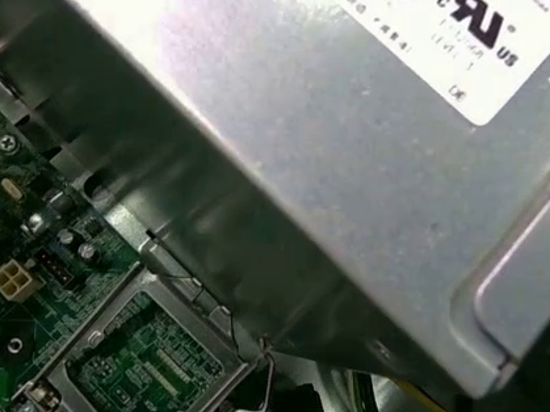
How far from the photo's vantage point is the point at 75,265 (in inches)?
7.01

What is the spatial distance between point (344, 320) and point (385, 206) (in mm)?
19

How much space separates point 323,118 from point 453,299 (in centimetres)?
2.0

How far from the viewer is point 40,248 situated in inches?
6.65

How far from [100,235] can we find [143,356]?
45 millimetres

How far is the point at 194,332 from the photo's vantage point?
156 millimetres

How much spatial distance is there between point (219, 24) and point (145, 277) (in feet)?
0.392

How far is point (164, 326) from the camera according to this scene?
0.178 metres

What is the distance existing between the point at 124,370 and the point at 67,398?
1.9 centimetres

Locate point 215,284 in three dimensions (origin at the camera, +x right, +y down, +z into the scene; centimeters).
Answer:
(-1.6, 2.1, 13.9)

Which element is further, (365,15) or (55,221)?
(55,221)

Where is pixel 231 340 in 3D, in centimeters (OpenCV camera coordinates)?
(-1.3, 4.1, 15.8)

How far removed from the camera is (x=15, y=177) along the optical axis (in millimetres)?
184

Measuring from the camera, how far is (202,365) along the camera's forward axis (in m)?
0.177

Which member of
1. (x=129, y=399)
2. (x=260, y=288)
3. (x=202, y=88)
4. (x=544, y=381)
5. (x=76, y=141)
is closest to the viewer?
(x=202, y=88)

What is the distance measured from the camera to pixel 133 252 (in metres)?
0.182

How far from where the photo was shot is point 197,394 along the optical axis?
0.577 ft

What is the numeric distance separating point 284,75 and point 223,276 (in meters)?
0.071

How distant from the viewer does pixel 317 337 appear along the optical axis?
85mm

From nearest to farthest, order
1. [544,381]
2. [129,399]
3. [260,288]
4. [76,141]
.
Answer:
[260,288]
[76,141]
[129,399]
[544,381]

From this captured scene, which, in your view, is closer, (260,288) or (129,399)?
(260,288)

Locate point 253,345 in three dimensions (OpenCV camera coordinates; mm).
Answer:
(-7, 43, 160)

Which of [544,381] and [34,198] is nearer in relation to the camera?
[34,198]
